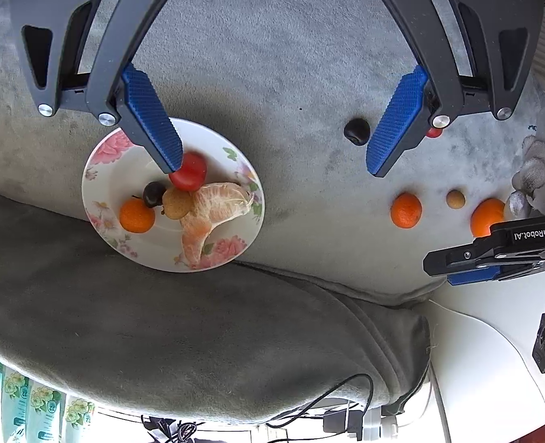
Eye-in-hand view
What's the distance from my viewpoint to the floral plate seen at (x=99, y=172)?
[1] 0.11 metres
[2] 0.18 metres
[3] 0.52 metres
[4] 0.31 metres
2
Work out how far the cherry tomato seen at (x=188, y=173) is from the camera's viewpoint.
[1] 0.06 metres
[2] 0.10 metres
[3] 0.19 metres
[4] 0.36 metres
3
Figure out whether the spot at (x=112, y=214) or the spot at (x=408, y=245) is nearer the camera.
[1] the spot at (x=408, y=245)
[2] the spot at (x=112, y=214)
2
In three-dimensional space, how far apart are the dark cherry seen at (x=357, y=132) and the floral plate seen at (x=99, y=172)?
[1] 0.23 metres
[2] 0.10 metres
1
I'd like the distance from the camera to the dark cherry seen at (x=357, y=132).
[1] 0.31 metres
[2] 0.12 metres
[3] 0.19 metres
3
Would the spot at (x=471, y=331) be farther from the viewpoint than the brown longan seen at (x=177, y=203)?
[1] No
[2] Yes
2
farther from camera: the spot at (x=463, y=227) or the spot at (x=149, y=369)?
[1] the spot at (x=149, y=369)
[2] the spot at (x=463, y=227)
2
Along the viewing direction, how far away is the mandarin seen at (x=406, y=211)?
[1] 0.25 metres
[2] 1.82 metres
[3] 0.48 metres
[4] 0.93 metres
1
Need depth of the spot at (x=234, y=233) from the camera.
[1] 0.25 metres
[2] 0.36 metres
1
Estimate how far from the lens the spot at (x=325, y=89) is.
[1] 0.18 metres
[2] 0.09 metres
1
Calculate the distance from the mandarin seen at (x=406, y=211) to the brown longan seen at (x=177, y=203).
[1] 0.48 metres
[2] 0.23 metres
2
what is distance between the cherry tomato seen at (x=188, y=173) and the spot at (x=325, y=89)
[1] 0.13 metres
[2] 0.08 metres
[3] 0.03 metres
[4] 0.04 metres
1
